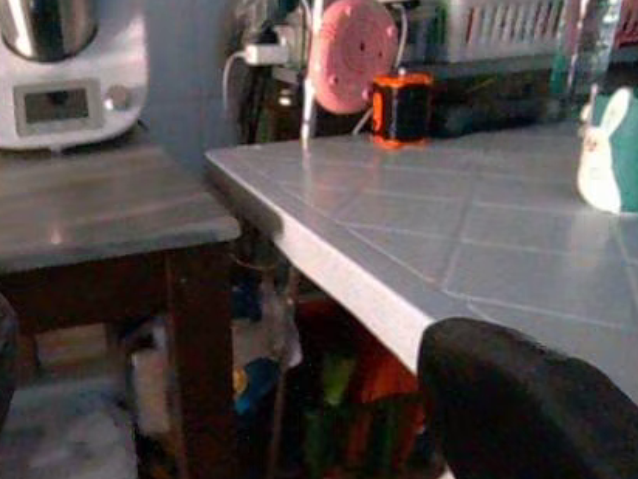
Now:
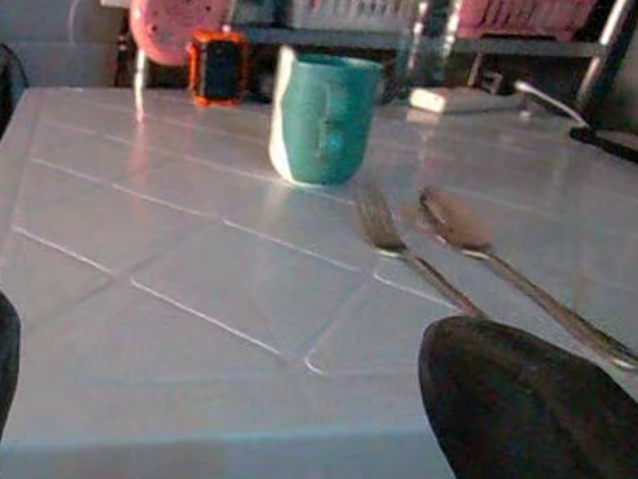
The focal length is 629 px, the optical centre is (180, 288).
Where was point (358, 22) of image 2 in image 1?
[510, 49]
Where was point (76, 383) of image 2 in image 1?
out of view
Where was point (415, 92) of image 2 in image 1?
[587, 108]
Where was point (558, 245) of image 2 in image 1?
out of view
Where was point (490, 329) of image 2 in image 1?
on the gripper
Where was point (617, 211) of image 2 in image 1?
out of view
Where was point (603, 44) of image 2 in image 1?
out of view
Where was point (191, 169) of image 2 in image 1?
[504, 213]
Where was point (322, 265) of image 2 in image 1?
out of view
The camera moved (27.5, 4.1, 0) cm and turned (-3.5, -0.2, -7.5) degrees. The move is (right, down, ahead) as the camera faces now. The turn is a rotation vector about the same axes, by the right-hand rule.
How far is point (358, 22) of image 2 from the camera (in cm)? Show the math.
Same point in image 1: (510, 49)
Lens distortion: small
Corrected for the turn = (510, 49) rotated by (3.5, 0.2, 7.5) degrees = (552, 51)
Disparity in x = 552 - 358 = 194 px
Pixels from centre = 552 - 180 = 372 px
Depth = (focal length × move right - pixels from centre × move ahead) / disparity = (629 × 27.5 - 372 × 0) / 194 = (17297.5 - 0) / 194 = 17297.5 / 194 = 89.2 cm
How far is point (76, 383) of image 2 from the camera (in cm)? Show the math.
Same point in image 1: out of view, so can't triangulate
Depth ≈ 24.7 cm
